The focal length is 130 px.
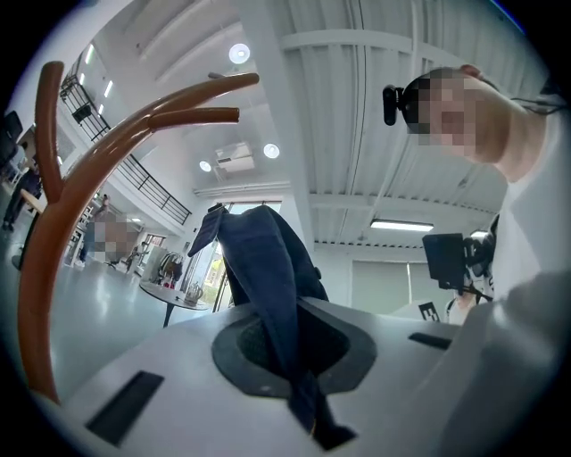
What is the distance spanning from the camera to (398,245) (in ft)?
11.053

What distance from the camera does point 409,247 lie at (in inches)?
131.18

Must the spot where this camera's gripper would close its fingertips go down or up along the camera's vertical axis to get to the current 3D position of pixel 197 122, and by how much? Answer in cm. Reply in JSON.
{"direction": "up", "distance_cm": 16.0}

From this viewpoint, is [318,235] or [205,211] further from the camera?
[205,211]

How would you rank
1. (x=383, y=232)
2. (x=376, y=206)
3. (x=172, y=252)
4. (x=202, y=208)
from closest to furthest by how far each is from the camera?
(x=376, y=206) < (x=383, y=232) < (x=172, y=252) < (x=202, y=208)

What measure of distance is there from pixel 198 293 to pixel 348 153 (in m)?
2.477

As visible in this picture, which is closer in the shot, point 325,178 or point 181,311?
point 325,178

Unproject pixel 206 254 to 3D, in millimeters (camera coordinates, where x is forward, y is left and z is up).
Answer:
(4430, 2935, -933)

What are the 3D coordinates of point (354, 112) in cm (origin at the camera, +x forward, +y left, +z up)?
(103.5, -68.4, 119.7)

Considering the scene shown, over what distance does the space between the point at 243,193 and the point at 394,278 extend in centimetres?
607.3

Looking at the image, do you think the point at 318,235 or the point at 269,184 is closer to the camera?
the point at 318,235

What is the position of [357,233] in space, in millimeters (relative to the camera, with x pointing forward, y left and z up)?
(3151, -1740, -107)

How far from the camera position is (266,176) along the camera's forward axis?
16.281 feet

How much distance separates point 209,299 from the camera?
12.222 feet

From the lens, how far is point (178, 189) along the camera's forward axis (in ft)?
15.391

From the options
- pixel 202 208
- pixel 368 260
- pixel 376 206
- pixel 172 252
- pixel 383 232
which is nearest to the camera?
pixel 376 206

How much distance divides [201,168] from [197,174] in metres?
0.425

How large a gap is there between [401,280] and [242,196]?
6.234 meters

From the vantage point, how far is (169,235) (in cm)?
494.6

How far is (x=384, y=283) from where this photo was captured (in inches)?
127.84

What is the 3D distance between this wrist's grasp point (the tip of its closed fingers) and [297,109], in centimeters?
155.0

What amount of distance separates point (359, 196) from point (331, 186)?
1.635 feet

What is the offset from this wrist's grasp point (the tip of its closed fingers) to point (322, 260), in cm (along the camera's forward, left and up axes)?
(373.0, -101.8, -86.0)

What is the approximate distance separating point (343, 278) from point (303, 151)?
3355mm

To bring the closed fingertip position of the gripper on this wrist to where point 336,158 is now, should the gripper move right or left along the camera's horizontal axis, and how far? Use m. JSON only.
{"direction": "right", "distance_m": 0.634}

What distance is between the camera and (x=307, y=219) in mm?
2541

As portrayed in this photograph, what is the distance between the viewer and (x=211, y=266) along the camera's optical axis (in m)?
4.322
